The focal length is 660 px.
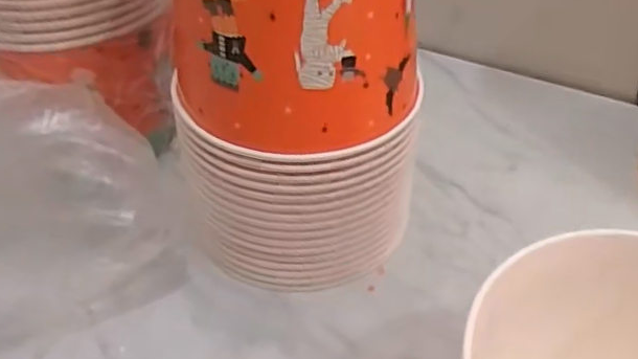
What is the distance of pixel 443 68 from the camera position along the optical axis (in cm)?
65.2

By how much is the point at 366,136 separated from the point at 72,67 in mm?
221

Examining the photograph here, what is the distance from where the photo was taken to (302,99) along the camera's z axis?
0.36m

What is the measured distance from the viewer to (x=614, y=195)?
1.685 ft

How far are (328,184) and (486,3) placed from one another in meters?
0.32

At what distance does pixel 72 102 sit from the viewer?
0.42m

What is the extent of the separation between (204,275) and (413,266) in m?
0.15

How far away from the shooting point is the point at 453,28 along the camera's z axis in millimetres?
639

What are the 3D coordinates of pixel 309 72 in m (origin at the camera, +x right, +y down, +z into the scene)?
(-0.004, -0.057, 0.354)

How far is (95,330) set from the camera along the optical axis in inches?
17.38

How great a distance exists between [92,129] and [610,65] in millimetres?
461

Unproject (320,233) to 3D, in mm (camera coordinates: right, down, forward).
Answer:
(3, 35, 421)

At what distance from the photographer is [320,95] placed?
365 millimetres

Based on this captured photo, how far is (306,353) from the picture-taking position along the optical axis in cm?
42.4

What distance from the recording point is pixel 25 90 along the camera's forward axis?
1.339 feet

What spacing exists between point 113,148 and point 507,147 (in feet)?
1.07

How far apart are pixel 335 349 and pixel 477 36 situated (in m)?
0.36

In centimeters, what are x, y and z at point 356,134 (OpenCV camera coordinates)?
(2.3, -2.6, 38.6)
